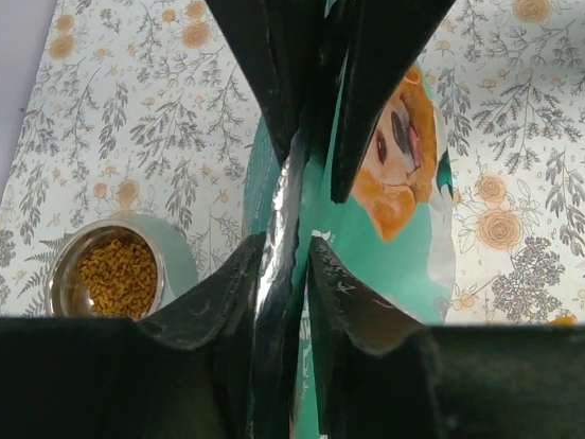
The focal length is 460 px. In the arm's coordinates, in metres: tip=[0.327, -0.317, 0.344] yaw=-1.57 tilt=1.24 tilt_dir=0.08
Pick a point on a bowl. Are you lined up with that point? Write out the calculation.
Bowl: pixel (69, 301)
Going straight down, the gripper lands at: (360, 322)
Error right in the picture: about -0.300 m
Error up in the picture: about 0.020 m
Picture right, in the arm's axes = (cos(yaw), sin(yaw)) = (cos(-1.57), sin(-1.57)) = (0.001, -1.000)
Picture up, in the arm's axes = (-sin(yaw), cos(yaw)) = (1.000, 0.001)
Move = error right * picture right + error up * picture up = -0.300 * (0.001, -1.000) + 0.020 * (1.000, 0.001) = (0.020, 0.300) m
Target = tip + move = (0.327, -0.317) + (0.020, 0.300) = (0.347, -0.017) m
Length of the move = sqrt(0.020^2 + 0.300^2) = 0.301 m
Lined up (within 0.02 m)? 0.301 >= 0.02, so no
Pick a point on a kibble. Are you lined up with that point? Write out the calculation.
Kibble: pixel (119, 269)
Going straight down, the gripper lands at: (360, 322)
Error right in the picture: about -0.254 m
Error up in the picture: about 0.054 m
Picture right, in the arm's axes = (cos(yaw), sin(yaw)) = (cos(-1.57), sin(-1.57)) = (0.001, -1.000)
Picture up, in the arm's axes = (-sin(yaw), cos(yaw)) = (1.000, 0.001)
Move = error right * picture right + error up * picture up = -0.254 * (0.001, -1.000) + 0.054 * (1.000, 0.001) = (0.054, 0.254) m
Target = tip + move = (0.327, -0.317) + (0.054, 0.254) = (0.381, -0.063) m
Length of the move = sqrt(0.054^2 + 0.254^2) = 0.260 m
Lined up (within 0.02 m)? 0.260 >= 0.02, so no
